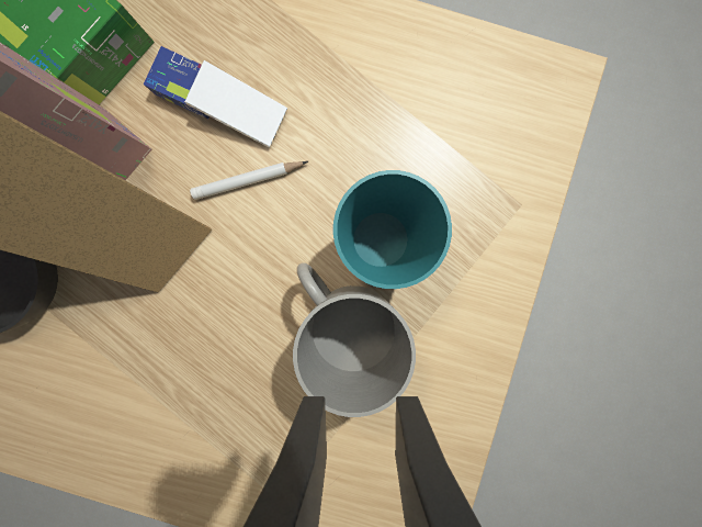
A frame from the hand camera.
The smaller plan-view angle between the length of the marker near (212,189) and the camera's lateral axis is 16 deg.
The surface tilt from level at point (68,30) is 0 deg.
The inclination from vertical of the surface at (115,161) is 0 deg.
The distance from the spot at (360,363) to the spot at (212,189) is 23.0 cm.
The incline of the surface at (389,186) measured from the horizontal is 82 deg.
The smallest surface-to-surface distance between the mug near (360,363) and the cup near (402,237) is 0.8 cm.
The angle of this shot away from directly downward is 0 deg.
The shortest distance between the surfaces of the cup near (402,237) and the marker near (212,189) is 7.6 cm.
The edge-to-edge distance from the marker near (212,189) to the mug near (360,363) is 10.1 cm.
